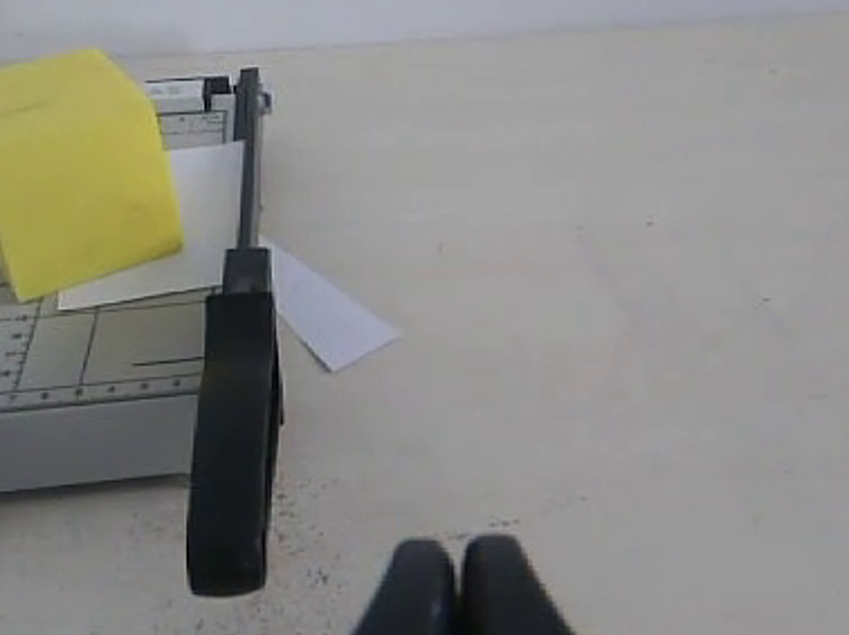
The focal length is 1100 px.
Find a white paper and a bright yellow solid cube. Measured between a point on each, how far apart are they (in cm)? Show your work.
White paper: at (324, 317), depth ≈ 44.6 cm
Bright yellow solid cube: at (55, 142), depth ≈ 37.0 cm
Difference in the image plane ≈ 9.9 cm
Depth difference = 44.6 - 37.0 = 7.6 cm
Straight-line distance = √(difference in the image plane² + depth difference²) = √(9.9² + 7.6²) = 12.5 cm
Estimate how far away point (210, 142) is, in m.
0.487
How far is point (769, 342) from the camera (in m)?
0.427
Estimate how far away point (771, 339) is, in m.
0.429
